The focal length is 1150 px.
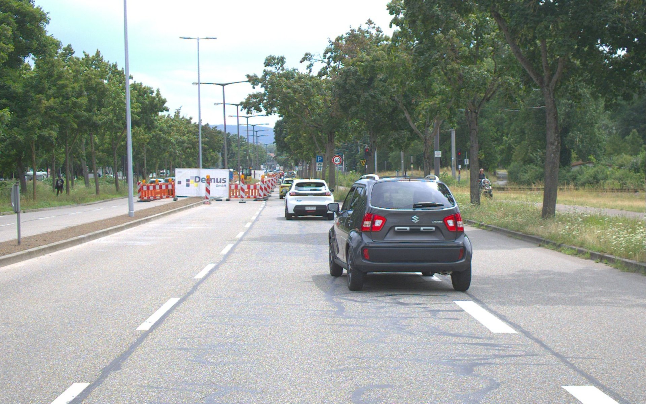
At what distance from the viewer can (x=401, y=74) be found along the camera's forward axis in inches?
2131

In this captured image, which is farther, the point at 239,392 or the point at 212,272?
the point at 212,272

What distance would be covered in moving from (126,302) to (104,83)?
2513 inches

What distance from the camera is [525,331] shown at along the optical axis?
11.7 meters

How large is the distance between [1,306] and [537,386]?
7.29 m

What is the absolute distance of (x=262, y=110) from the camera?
79.7 meters

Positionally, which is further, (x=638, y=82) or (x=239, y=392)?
(x=638, y=82)

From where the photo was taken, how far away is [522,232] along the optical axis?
30.5m

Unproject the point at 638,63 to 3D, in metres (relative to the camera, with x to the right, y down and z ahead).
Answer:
(8.67, -3.65, 31.48)

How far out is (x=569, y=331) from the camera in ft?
38.3

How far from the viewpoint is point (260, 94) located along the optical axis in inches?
3110

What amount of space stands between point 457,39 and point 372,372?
33519mm

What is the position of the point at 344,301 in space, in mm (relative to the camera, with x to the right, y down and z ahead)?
(295, 1273, 14296)

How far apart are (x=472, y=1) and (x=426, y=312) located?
20236mm

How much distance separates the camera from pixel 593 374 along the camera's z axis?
9089mm

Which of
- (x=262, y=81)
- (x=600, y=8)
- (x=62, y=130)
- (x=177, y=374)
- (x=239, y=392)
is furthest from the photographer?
(x=262, y=81)

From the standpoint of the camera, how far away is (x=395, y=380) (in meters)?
8.66

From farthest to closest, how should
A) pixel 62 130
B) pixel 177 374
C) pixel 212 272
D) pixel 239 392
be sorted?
1. pixel 62 130
2. pixel 212 272
3. pixel 177 374
4. pixel 239 392

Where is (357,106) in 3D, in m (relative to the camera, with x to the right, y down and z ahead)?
(2.12, -5.22, 66.11)

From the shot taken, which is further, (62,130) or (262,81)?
(262,81)

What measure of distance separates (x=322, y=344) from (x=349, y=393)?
8.07 feet

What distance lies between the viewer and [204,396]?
8001 mm

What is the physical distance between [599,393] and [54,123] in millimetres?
60620
